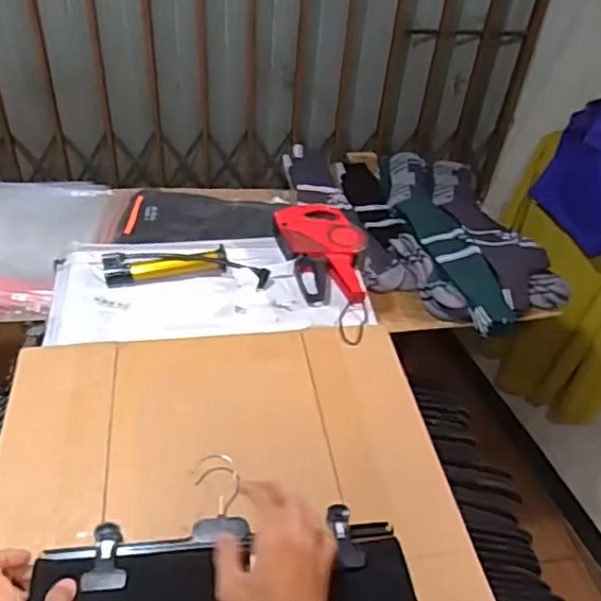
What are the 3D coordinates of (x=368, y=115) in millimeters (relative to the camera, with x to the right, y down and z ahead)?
(227, -615, 2097)

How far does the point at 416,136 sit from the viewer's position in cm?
217.9

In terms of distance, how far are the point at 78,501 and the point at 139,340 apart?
0.27 metres

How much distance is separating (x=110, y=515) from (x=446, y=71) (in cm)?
183.7

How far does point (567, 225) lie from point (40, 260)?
114.8 cm

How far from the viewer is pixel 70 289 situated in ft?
3.06

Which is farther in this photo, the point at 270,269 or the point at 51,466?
the point at 270,269

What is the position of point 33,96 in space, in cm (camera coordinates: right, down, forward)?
(-79.8, -61.0, 188.1)

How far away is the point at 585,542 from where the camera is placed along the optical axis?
5.543 feet

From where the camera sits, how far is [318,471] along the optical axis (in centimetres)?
71.5

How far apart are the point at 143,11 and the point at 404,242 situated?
1.17 m

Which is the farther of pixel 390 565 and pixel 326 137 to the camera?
pixel 326 137

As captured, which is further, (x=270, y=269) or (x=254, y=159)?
(x=254, y=159)

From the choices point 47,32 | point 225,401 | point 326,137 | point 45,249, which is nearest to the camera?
point 225,401

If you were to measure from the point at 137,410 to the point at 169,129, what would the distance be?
146.5cm

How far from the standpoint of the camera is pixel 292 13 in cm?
189.0

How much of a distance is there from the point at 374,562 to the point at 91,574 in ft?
0.89

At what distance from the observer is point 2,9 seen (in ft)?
5.74

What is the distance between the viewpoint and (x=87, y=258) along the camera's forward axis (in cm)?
97.2

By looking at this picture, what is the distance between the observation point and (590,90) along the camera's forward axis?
1.73 metres

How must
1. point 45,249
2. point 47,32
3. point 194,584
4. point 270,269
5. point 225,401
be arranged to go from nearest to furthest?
point 194,584
point 225,401
point 270,269
point 45,249
point 47,32

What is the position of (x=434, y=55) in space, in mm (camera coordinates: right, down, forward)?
(428, -781, 2018)

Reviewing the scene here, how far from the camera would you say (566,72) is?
1.83 m
